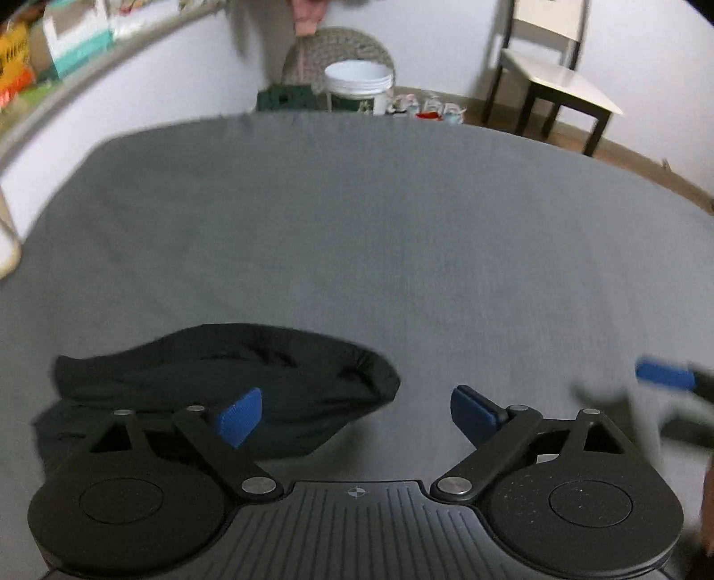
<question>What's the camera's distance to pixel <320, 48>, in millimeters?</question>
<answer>1147 mm</answer>
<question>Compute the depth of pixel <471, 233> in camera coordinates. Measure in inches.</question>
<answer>13.1 in</answer>
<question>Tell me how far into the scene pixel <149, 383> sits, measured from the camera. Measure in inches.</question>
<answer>7.7 in</answer>
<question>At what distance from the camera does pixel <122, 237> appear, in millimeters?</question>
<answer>271 mm</answer>
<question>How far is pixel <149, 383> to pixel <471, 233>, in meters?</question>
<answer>0.325 m</answer>
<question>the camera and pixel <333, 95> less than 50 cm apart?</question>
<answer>no</answer>
